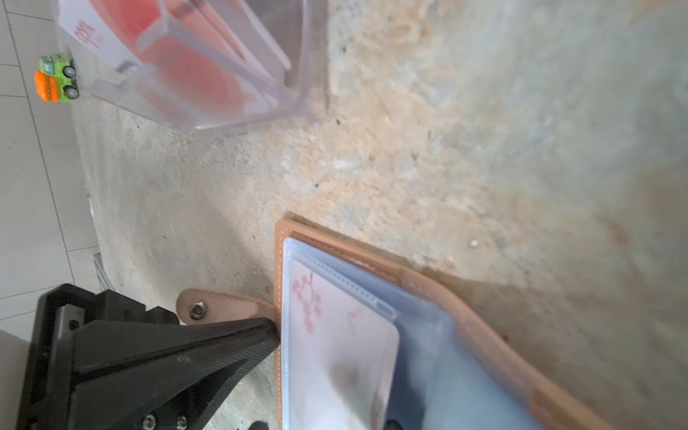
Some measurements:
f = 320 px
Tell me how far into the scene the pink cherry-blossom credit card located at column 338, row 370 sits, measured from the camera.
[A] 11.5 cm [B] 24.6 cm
A
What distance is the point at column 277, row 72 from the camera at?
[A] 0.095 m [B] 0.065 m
A
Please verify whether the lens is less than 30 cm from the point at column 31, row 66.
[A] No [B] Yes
A
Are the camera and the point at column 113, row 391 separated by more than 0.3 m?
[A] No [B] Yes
A
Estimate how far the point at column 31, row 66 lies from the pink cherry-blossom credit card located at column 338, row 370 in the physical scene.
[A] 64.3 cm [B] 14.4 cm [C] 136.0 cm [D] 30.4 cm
A
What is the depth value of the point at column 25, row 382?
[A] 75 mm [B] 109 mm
B
